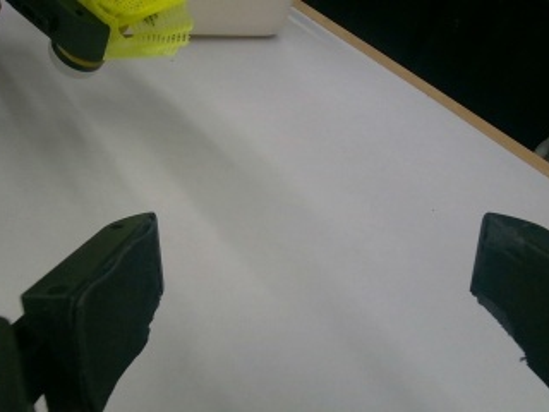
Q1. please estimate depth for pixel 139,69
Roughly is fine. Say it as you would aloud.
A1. Twenty-nine centimetres

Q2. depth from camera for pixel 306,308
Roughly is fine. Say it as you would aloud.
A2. Eighteen centimetres

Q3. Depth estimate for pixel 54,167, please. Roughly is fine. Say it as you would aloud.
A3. Twenty centimetres

